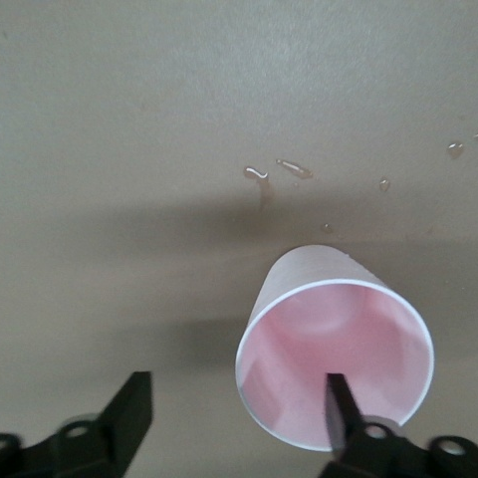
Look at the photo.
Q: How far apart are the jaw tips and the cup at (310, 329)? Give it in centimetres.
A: approx. 7.6 centimetres
